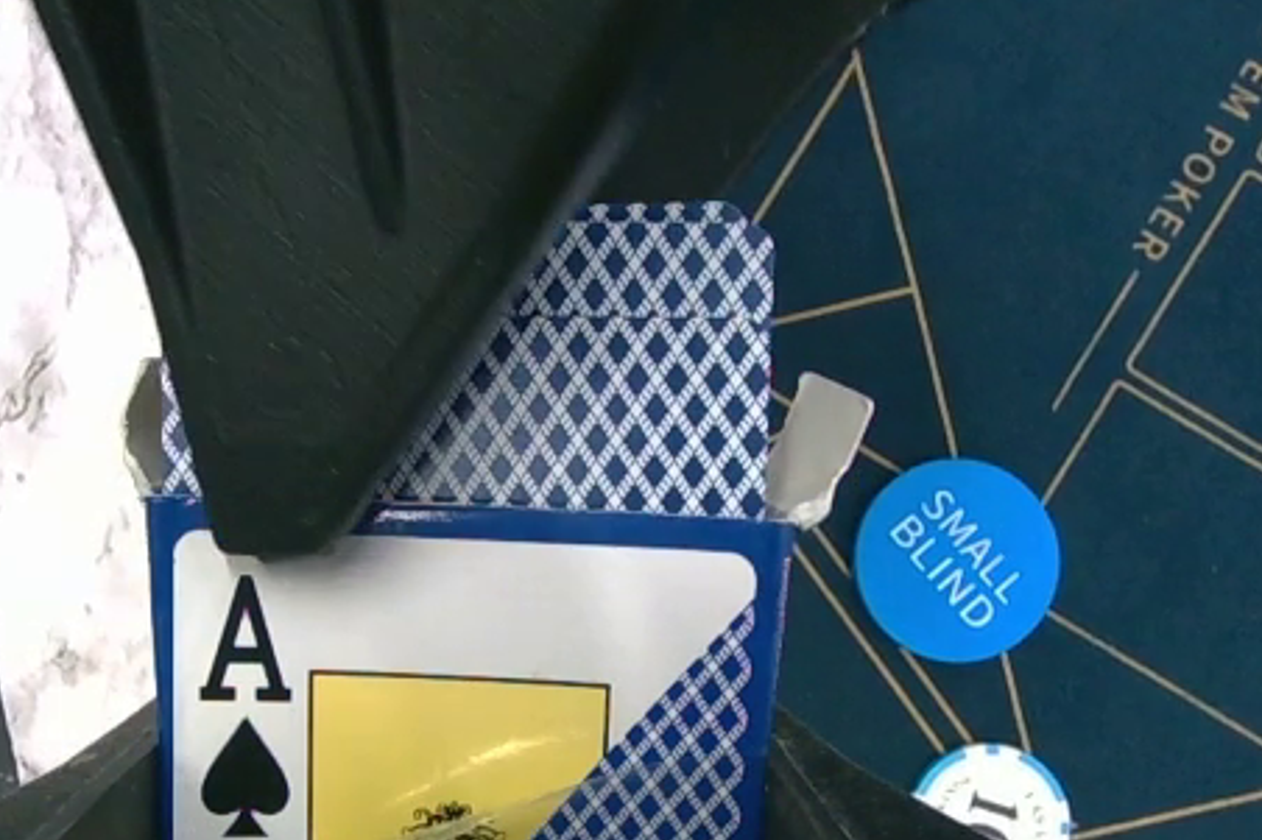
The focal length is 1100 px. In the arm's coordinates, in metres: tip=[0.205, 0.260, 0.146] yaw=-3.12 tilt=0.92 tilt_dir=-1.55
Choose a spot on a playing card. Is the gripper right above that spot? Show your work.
Playing card: at (462, 660)
Where the gripper would land: (473, 706)
Offset right in the picture: about 0.000 m
Offset up in the picture: about 0.008 m
Picture right, in the arm's axes = (cos(yaw), sin(yaw)) = (cos(-3.12), sin(-3.12)) = (-1.000, -0.022)
Picture up, in the arm's axes = (-sin(yaw), cos(yaw)) = (0.022, -1.000)
Move = offset right * picture right + offset up * picture up = 0.000 * (-1.000, -0.022) + 0.008 * (0.022, -1.000) = (0.000, -0.008) m
New position = tip + move = (0.205, 0.260) + (0.000, -0.008) = (0.205, 0.252) m
Distance to move = sqrt(0.000^2 + (-0.008)^2) = 0.008 m
Lined up (within 0.02 m)? 0.008 < 0.02, so yes
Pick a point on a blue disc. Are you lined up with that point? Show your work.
Blue disc: at (959, 548)
Where the gripper would land: (473, 706)
Offset right in the picture: about 0.114 m
Offset up in the picture: about 0.028 m
Picture right, in the arm's axes = (cos(yaw), sin(yaw)) = (cos(-3.12), sin(-3.12)) = (-1.000, -0.022)
Picture up, in the arm's axes = (-sin(yaw), cos(yaw)) = (0.022, -1.000)
Move = offset right * picture right + offset up * picture up = 0.114 * (-1.000, -0.022) + 0.028 * (0.022, -1.000) = (-0.113, -0.031) m
New position = tip + move = (0.205, 0.260) + (-0.113, -0.031) = (0.092, 0.229) m
Distance to move = sqrt((-0.113)^2 + (-0.031)^2) = 0.117 m
Lined up (within 0.02 m)? 0.117 >= 0.02, so no
